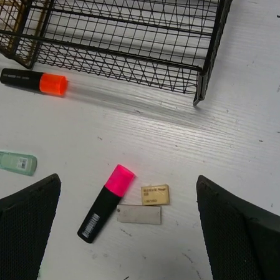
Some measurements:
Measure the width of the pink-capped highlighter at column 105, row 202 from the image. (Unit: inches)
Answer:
1.0 inches
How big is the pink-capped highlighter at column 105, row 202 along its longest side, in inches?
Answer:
4.2 inches
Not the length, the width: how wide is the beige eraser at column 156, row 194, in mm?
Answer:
23 millimeters
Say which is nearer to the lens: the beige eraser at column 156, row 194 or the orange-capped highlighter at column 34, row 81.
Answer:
the beige eraser
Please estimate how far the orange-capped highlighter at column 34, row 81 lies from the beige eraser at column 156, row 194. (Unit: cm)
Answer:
22.9 centimeters
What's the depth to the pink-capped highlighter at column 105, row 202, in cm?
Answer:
30.0 centimeters
